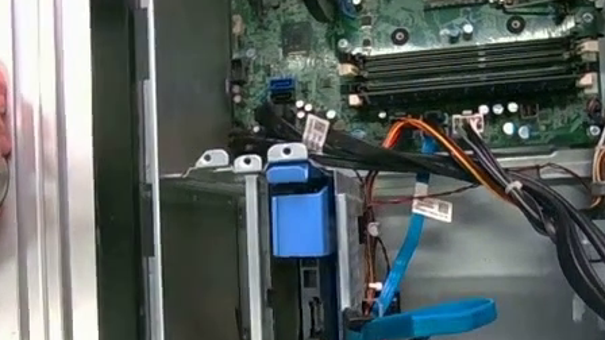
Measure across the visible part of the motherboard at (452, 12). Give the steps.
Real size ≈ 24.8 cm
Edge pixels: (232, 12), (600, 12)
Size in the image = 600 - 232 = 368 px
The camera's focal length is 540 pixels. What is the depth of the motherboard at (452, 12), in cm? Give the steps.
Distance = focal length · real size / size in the image = 540 · 24.8 / 368 = 36.4 cm
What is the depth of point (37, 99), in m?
0.438
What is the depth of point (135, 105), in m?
0.230
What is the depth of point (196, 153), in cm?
30.5
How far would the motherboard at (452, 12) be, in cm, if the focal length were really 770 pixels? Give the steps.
Distance = focal length · real size / size in the image = 770 · 24.8 / 368 = 51.9 cm
